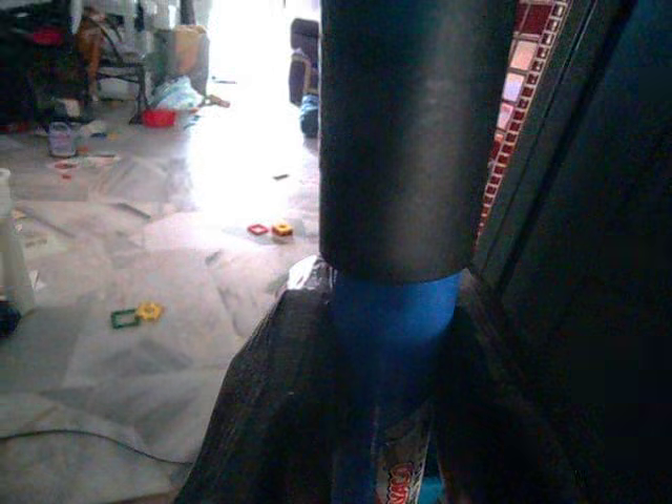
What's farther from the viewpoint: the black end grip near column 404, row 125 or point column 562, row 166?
Point column 562, row 166.
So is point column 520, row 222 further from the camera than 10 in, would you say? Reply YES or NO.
YES.
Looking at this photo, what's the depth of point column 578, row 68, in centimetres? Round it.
Approximately 68 cm.
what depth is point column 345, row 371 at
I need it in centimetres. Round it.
Approximately 7 cm.
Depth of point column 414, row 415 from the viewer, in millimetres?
Approximately 78 mm.
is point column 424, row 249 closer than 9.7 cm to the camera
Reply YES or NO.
YES.
